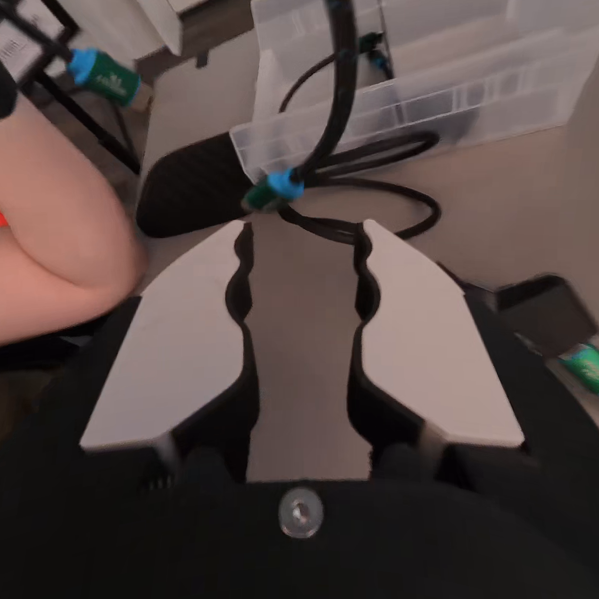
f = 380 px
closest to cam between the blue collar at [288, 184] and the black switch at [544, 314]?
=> blue collar
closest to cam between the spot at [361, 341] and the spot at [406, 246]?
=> spot at [361, 341]
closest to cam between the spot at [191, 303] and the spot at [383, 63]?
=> spot at [191, 303]
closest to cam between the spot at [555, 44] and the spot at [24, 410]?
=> spot at [555, 44]
